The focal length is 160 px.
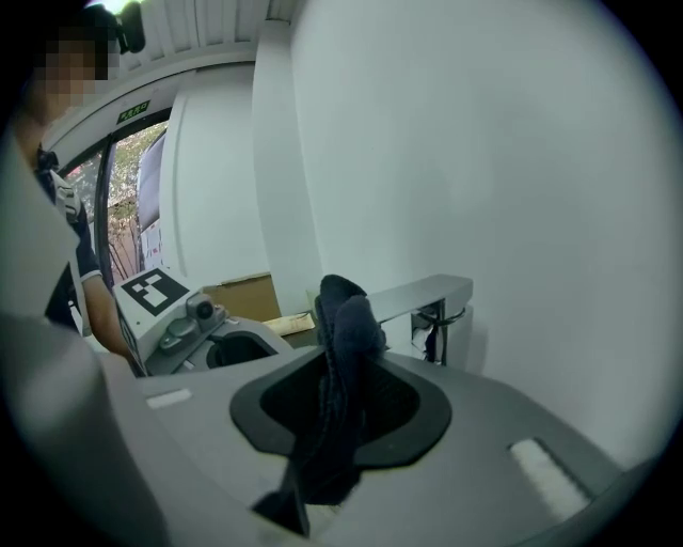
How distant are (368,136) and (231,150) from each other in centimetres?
94.4

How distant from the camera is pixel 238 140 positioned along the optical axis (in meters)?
0.694

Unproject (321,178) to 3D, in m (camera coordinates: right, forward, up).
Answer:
(-0.064, 0.447, 0.275)

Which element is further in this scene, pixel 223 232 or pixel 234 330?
pixel 223 232

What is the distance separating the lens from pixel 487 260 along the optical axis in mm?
131

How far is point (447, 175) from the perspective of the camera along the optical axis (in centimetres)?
14.6

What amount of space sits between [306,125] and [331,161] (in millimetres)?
279

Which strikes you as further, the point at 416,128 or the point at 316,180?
the point at 316,180

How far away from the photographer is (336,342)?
0.319 feet

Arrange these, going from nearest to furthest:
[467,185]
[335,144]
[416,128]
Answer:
1. [467,185]
2. [416,128]
3. [335,144]

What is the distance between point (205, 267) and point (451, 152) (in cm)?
103.0

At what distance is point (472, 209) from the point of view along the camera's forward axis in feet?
0.437

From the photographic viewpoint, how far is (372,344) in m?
0.095

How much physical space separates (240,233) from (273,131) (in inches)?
20.11

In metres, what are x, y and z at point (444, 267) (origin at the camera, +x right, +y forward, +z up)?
(0.124, 0.179, 0.003)

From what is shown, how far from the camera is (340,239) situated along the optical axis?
422mm

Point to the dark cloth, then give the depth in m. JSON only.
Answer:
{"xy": [347, 311], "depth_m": 0.100}

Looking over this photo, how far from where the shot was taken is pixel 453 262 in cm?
16.7
